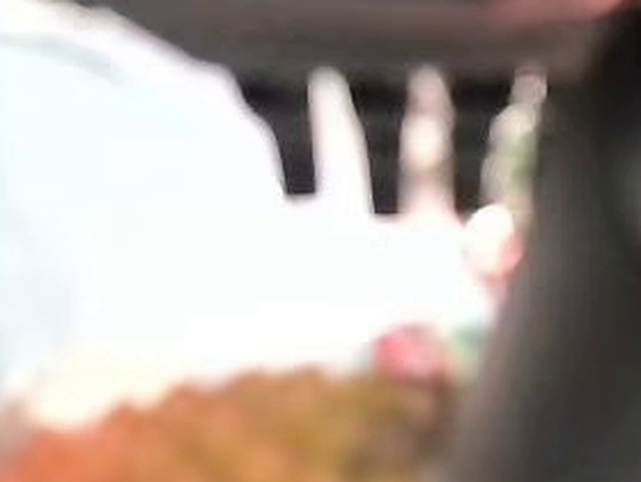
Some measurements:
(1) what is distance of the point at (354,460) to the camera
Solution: approx. 14.1 cm
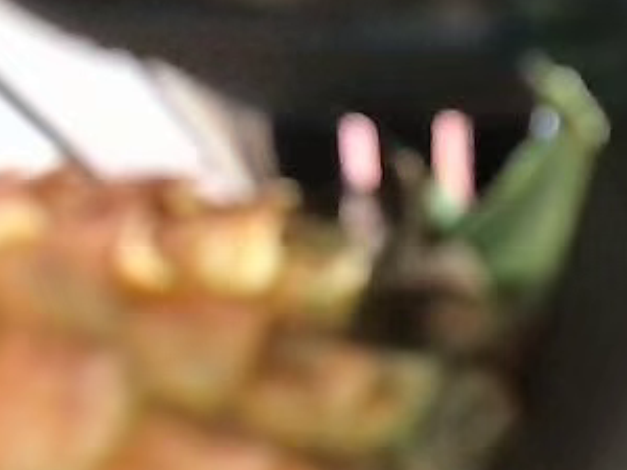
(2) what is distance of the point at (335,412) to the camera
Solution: approx. 6.6 cm
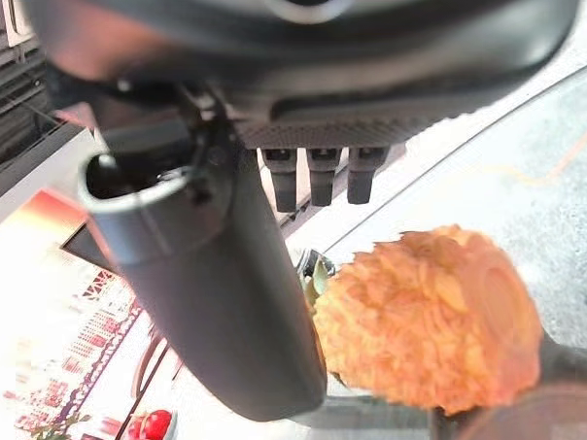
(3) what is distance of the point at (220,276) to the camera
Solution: approx. 6.5 cm
